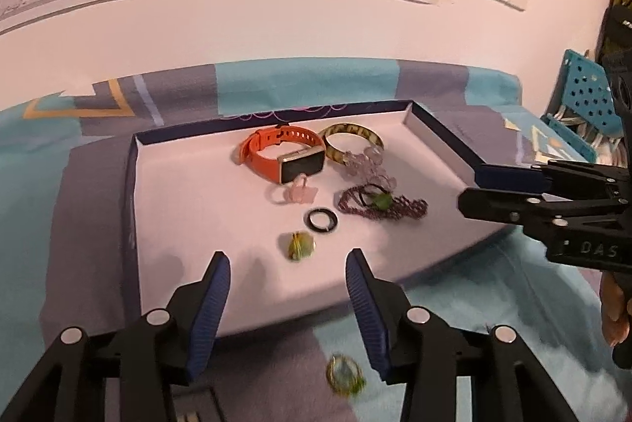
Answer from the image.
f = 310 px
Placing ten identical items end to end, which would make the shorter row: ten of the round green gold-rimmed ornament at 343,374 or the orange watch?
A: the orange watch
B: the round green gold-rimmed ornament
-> B
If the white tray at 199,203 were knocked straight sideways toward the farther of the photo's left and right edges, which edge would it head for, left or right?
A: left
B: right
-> B
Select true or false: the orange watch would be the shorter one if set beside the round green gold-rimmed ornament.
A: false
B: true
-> A
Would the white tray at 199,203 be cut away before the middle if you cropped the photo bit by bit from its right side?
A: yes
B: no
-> B
